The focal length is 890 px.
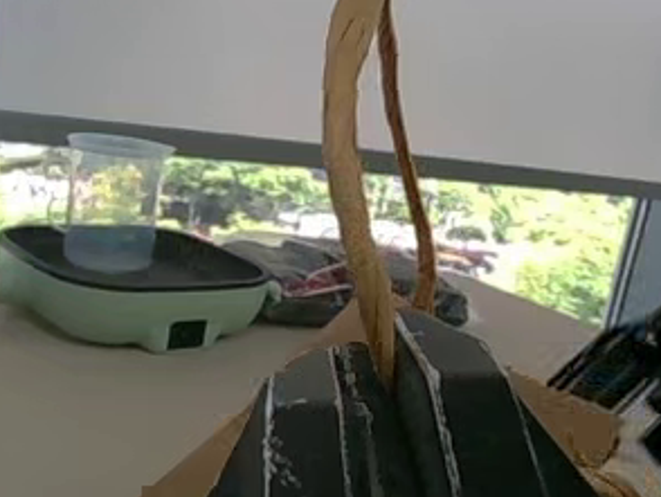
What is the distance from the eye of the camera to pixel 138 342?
592 millimetres

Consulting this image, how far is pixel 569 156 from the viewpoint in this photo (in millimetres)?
1135

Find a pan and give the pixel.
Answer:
[129, 282]

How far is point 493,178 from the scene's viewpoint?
1089 mm

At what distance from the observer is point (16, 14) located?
0.77 metres

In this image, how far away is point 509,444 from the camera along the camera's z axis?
2.68 inches

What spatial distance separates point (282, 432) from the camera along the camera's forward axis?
7.0 cm

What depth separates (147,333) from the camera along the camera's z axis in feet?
1.92

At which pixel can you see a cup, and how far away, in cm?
[120,201], 64.8 cm

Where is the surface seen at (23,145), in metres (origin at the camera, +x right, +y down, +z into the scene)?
(-0.285, -0.095, 0.812)

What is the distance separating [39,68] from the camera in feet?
2.61
